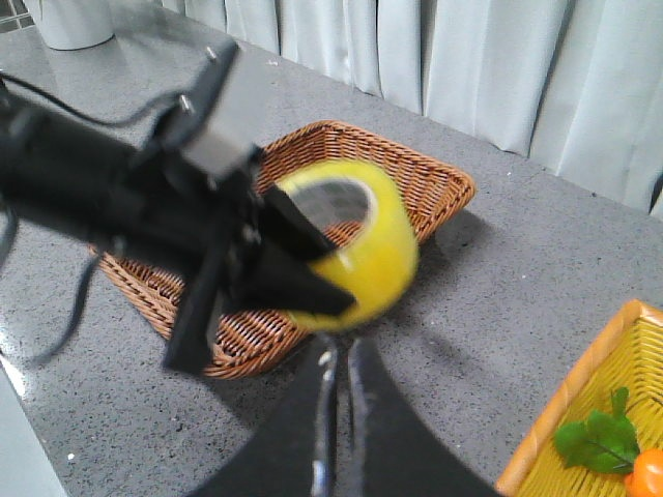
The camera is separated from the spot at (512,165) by 67 centimetres.
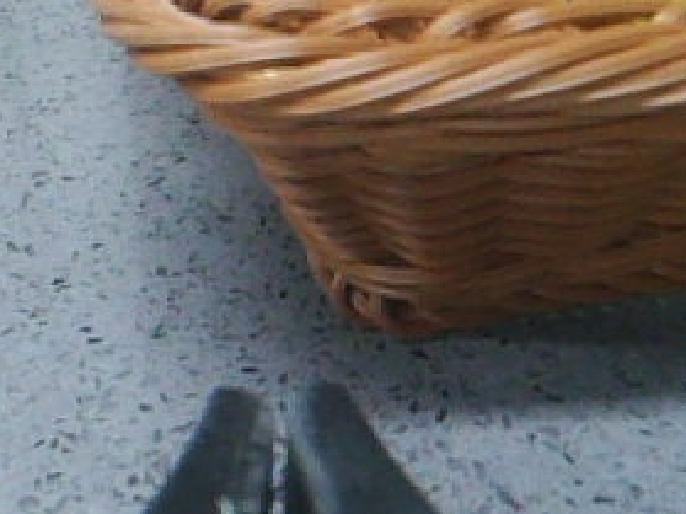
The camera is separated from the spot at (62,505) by 17 centimetres.
